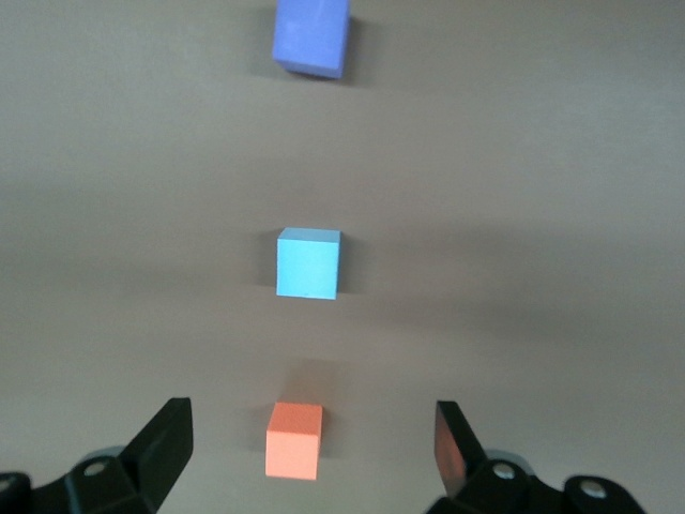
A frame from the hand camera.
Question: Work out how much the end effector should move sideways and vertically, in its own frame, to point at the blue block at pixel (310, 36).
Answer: left 17 mm, up 230 mm

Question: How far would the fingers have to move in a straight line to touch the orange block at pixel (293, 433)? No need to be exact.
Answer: 351 mm

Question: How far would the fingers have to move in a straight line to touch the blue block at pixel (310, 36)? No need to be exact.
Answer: 323 mm

